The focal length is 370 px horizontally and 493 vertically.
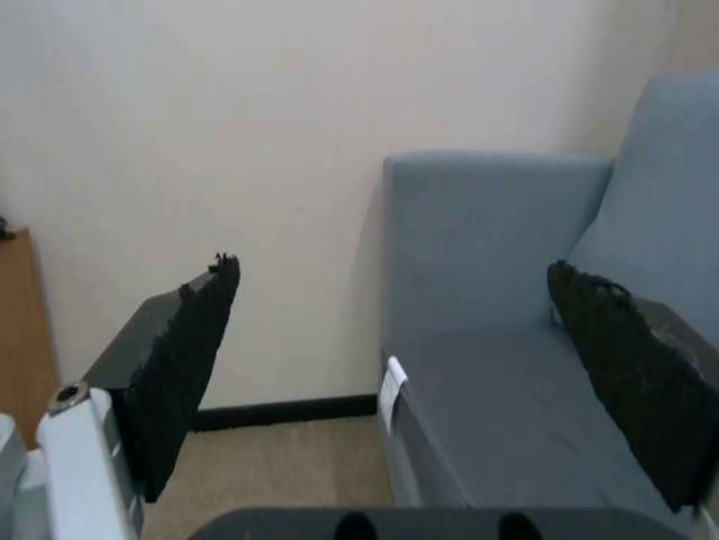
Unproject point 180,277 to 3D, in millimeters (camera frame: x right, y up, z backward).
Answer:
(-452, -11, -915)

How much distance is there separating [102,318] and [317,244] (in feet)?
1.804

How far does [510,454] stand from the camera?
0.479 metres

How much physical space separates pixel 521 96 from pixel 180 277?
0.949m

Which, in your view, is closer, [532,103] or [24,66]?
[24,66]

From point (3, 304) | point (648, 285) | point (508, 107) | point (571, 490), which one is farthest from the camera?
point (508, 107)

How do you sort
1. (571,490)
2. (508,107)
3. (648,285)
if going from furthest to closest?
1. (508,107)
2. (648,285)
3. (571,490)

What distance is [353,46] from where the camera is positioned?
86.7 centimetres

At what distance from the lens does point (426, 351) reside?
0.719m

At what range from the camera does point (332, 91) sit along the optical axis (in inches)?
34.66

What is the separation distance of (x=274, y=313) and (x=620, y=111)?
1041mm

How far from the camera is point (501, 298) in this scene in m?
0.843

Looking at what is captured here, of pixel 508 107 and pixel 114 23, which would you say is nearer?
pixel 114 23

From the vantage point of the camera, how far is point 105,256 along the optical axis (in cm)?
87.5

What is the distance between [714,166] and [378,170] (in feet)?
2.097

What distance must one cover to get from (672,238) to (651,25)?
620mm

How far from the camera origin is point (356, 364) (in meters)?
1.043

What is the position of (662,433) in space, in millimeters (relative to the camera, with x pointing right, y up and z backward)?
(65, -26, -77)

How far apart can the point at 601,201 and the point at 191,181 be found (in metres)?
0.964

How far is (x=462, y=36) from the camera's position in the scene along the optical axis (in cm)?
89.7

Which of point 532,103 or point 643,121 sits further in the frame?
point 532,103

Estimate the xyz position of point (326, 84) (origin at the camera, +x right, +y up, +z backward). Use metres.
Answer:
(-0.079, 0.338, -0.875)

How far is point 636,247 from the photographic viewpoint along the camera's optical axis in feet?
2.193
